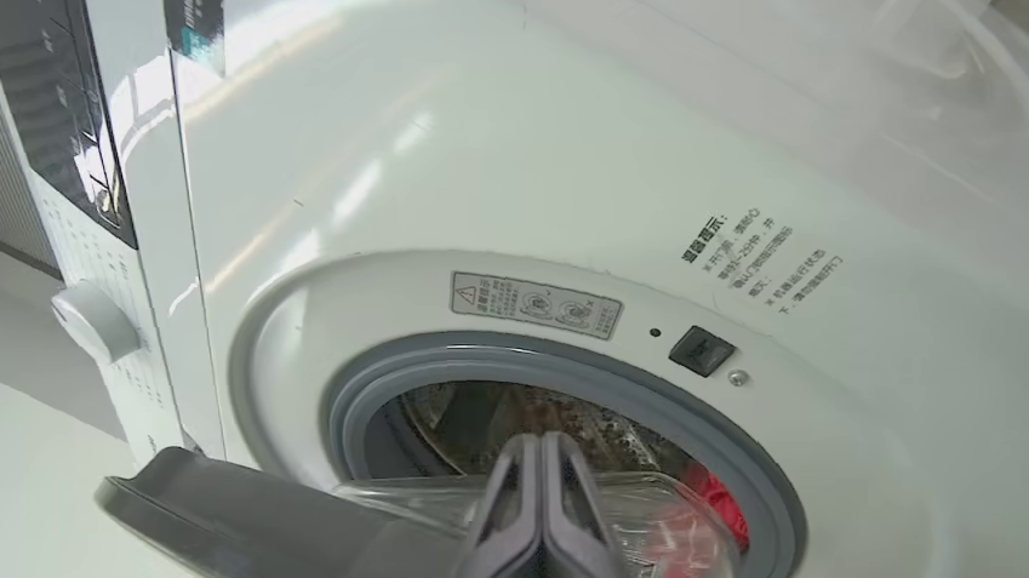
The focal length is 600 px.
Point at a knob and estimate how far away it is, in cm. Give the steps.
Pixel: (95, 320)
Edge pixels: (66, 288), (123, 356)
Span in pixels = sqrt((123 - 66)^2 + (356 - 288)^2) = 89 px
Actual span: about 5.1 cm
Depth = focal length * actual span / span in pixels = 600 * 5.1 / 89 = 34.4 cm
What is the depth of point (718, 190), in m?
0.181
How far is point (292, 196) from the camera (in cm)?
24.3
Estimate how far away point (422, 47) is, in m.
0.179
